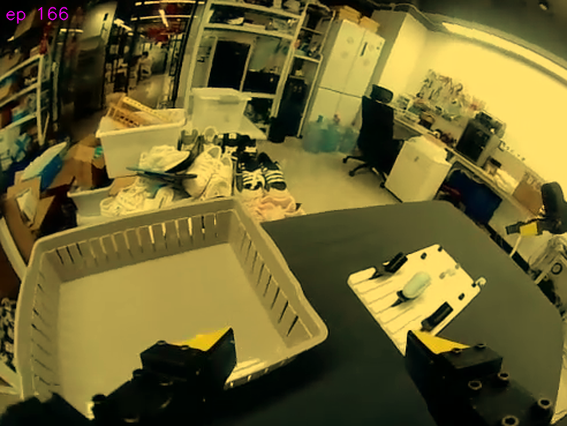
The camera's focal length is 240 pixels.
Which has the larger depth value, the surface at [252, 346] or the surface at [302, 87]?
the surface at [302, 87]
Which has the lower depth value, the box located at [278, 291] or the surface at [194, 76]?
the box located at [278, 291]
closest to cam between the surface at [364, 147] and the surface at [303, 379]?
the surface at [303, 379]
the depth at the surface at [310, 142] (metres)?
3.02 m
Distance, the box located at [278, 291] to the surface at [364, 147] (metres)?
2.72 m
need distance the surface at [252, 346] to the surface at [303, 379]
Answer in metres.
0.07 m
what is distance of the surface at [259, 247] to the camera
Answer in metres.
0.30 m
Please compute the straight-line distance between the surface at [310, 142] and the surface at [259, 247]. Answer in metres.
2.90 m
